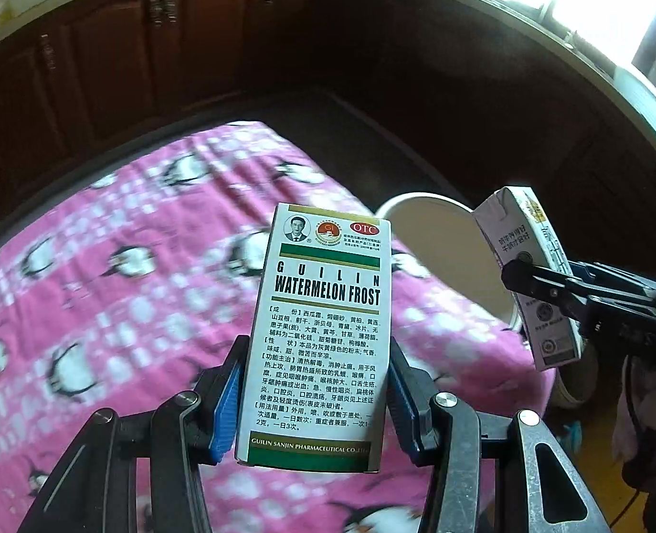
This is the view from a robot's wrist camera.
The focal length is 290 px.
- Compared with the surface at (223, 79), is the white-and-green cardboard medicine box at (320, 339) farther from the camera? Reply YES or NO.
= NO
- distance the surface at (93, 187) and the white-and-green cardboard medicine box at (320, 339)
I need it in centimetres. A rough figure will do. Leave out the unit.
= 32
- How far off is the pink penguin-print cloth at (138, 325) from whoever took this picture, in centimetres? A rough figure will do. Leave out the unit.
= 19
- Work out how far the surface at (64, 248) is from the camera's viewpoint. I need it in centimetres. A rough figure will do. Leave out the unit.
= 20
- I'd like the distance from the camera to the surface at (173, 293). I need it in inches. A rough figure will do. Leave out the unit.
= 8
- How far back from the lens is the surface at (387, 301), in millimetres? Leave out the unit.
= 110
